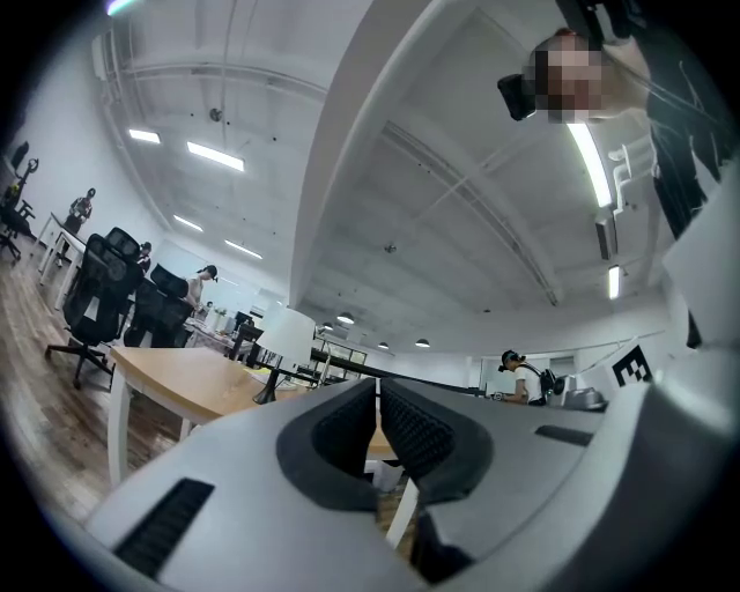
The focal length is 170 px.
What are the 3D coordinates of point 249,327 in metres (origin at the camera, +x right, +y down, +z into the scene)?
(-0.932, 0.253, 1.153)

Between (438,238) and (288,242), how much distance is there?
13.695 ft

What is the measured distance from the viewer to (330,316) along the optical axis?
7.136 m

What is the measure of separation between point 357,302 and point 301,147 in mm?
5283

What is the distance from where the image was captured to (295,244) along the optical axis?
212.8cm

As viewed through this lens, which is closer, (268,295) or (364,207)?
(364,207)

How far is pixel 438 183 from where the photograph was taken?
7.014ft

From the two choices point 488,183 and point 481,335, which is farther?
point 481,335

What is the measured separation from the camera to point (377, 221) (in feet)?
10.429

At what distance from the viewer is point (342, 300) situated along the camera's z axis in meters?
6.780

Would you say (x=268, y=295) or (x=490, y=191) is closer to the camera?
(x=490, y=191)

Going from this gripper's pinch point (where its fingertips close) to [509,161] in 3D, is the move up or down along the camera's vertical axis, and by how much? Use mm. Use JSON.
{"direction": "up", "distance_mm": 1635}

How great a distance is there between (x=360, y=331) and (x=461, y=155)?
6.058 metres

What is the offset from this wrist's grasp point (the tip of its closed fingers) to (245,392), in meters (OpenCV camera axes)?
(-0.497, 0.326, 0.426)

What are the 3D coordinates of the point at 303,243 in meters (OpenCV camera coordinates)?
(-0.866, -0.644, 2.069)

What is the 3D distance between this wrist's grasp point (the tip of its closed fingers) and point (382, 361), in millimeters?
6918

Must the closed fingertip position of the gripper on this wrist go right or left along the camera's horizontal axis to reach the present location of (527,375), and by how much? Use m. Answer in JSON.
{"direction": "right", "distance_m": 1.564}

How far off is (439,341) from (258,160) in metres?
7.010

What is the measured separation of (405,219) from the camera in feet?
9.625

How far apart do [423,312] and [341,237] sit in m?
3.990

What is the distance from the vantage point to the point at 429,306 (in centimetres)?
578.5

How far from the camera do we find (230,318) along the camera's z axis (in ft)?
6.317

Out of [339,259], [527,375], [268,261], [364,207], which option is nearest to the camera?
[527,375]

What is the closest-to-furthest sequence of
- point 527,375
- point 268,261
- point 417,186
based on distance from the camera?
point 527,375 < point 417,186 < point 268,261

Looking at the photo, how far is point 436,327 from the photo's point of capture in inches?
246.10

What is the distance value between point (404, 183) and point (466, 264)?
2.178 meters

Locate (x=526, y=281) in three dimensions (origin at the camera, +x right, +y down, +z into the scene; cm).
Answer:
(355.0, -29.7, 325.7)
